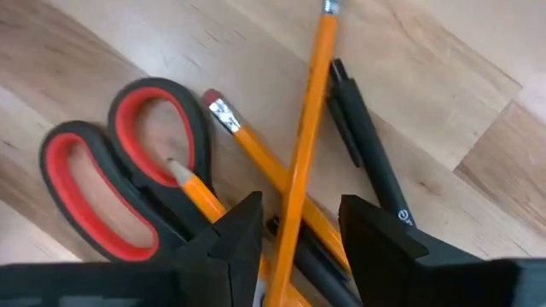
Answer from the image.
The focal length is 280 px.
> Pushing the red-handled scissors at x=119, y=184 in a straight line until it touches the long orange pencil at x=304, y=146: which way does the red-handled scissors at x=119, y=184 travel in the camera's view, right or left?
right
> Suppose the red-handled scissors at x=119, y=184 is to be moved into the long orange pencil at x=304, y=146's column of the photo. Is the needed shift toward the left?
no
